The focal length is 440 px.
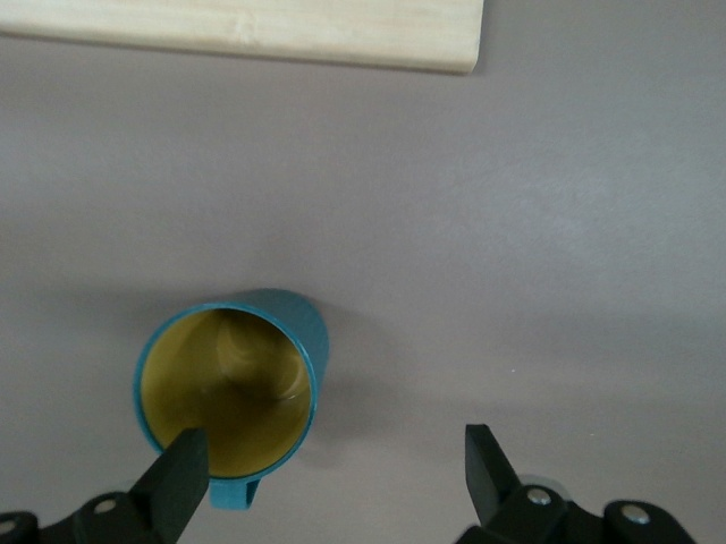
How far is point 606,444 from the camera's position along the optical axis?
0.286 metres

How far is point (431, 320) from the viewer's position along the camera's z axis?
0.283 m

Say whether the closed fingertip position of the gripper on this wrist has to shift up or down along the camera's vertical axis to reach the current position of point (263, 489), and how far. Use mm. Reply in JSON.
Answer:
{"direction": "down", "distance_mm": 84}

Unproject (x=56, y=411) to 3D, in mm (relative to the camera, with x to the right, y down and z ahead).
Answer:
(-206, 92, 289)

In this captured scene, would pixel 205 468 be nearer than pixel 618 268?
Yes

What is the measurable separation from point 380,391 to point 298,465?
0.074 m

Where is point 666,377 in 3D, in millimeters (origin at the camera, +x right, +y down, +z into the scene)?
(196, 68, 284)

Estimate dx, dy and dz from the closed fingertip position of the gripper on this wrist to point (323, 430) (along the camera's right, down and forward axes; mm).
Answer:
(-17, 43, 124)

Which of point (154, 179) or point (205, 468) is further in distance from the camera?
point (154, 179)

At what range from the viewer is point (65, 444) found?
29.0 centimetres

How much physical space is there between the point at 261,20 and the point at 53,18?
4.87 inches

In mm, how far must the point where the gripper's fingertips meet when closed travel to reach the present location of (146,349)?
91

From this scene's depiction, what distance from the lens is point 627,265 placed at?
0.280 metres

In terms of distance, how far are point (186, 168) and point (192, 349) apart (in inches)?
4.59

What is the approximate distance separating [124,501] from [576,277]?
0.875ft

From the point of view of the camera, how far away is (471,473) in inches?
5.54

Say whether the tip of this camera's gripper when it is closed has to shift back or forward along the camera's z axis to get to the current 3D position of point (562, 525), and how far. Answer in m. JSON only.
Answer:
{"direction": "back", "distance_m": 0.068}

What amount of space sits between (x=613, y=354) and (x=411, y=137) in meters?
0.191

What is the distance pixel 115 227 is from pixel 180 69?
4.30 inches

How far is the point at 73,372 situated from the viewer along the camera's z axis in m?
0.287

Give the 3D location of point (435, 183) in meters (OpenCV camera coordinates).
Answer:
(0.044, -0.058, 0.279)

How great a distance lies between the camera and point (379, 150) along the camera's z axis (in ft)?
0.911

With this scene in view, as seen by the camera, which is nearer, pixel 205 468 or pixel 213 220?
pixel 205 468

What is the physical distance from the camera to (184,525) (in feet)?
0.427

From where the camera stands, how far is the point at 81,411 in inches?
11.36
